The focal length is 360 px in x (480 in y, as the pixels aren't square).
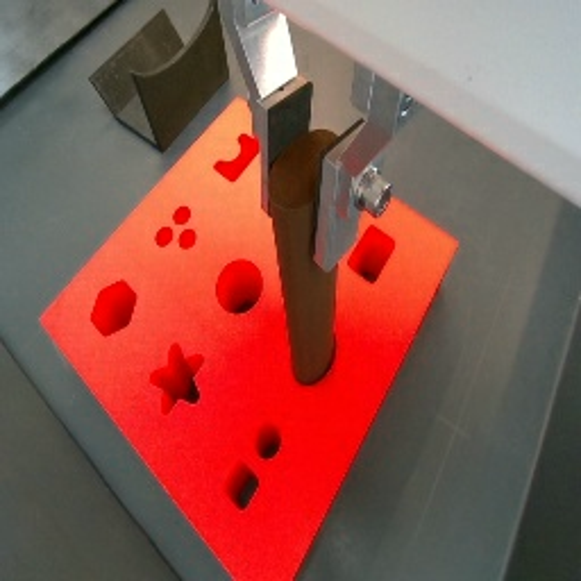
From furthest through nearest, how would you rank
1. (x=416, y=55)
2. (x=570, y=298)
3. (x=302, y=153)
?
(x=570, y=298) > (x=302, y=153) > (x=416, y=55)

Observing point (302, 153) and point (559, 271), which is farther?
point (559, 271)

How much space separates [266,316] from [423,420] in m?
0.13

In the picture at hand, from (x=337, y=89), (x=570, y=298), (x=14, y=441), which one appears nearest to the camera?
(x=14, y=441)

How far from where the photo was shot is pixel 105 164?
0.40m

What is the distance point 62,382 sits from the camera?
0.30m

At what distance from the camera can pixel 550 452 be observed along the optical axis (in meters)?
0.24

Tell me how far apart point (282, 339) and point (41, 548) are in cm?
17.4

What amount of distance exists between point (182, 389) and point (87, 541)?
0.303 ft

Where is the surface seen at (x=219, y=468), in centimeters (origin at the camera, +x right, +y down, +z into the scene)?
(-3.9, 8.0, 21.5)

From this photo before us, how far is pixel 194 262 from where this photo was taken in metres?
0.28

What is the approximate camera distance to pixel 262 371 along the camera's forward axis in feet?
0.78

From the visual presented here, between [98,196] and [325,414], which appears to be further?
[98,196]

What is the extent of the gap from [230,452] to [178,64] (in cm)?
30.9

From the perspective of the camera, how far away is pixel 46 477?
0.24 m

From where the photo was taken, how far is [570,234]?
1.040 ft

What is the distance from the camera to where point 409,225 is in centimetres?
27.3

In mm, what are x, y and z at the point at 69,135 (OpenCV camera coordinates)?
(-259, -143, 425)

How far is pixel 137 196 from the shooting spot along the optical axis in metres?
0.38

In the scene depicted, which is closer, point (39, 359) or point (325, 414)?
point (325, 414)

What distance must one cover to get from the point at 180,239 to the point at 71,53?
0.37 meters

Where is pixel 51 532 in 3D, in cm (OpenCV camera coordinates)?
(-14.6, 11.3, 22.1)

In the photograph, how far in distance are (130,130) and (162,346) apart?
26.0cm
